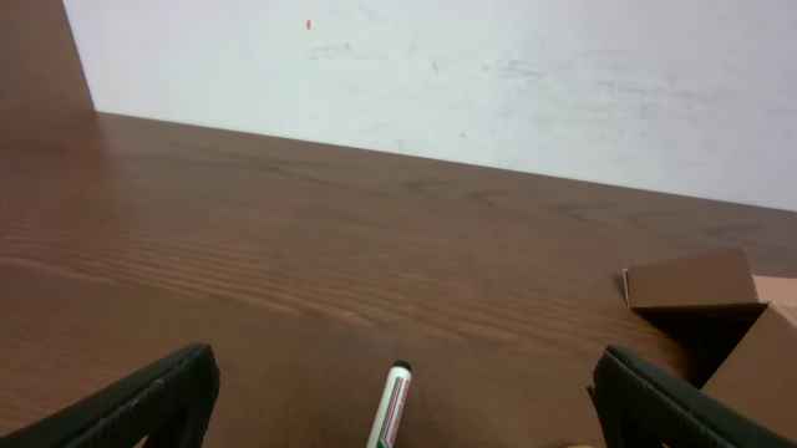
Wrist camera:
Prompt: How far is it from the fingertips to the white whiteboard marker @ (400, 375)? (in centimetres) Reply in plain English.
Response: I'd put it at 18.7cm.

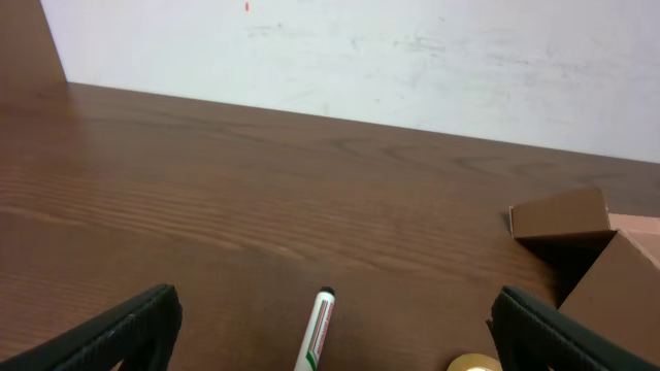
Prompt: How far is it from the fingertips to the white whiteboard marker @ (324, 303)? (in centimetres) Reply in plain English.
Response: I'd put it at 18.4cm.

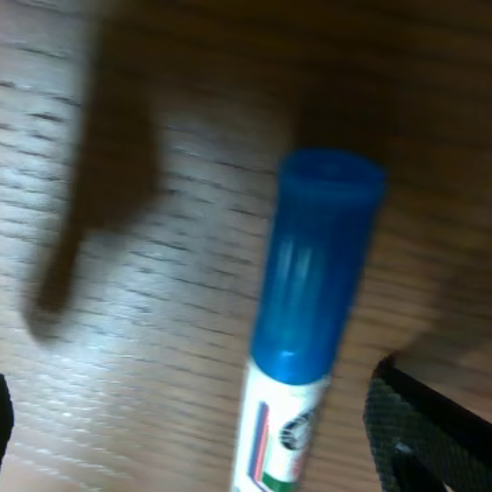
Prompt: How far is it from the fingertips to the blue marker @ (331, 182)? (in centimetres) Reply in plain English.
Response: I'd put it at 6.0cm.

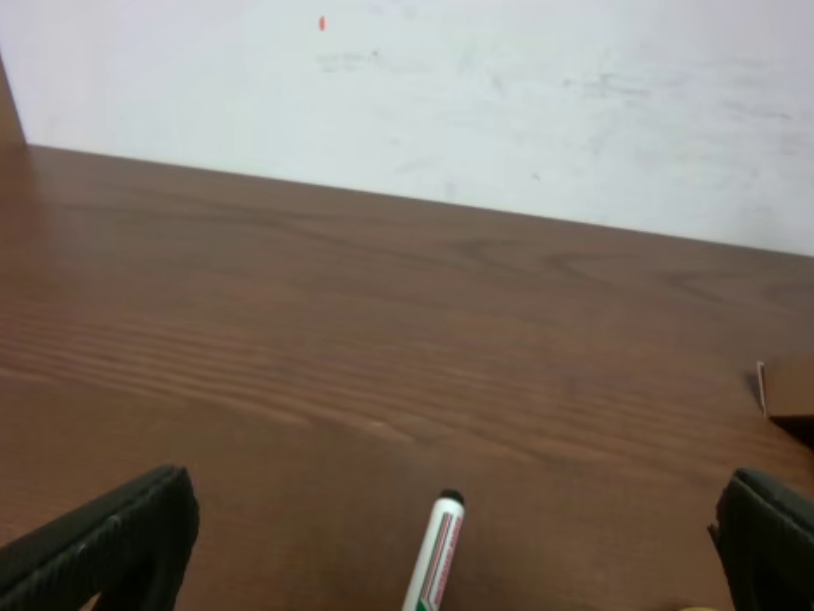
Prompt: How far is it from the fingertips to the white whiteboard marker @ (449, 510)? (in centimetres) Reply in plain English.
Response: I'd put it at 18.8cm.

